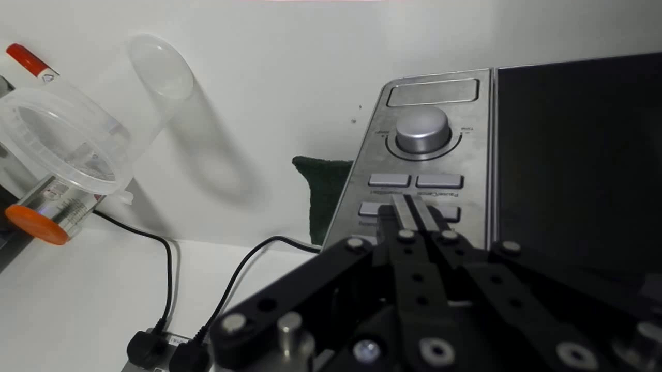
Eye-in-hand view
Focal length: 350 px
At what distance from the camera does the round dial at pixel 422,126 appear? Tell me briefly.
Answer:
I'd say 206mm.
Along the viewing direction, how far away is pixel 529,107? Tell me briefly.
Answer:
Roughly 211mm from the viewpoint.
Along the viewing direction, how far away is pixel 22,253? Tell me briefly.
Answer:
It's about 816mm away.
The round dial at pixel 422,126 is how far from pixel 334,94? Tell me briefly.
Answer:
That's roughly 136mm.
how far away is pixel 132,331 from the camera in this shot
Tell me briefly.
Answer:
It's about 580mm away.
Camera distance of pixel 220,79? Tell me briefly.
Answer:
It's 354mm away.
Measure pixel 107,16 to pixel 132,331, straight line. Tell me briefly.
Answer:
About 481mm, straight-line.
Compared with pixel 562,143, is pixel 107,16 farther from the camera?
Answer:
Yes
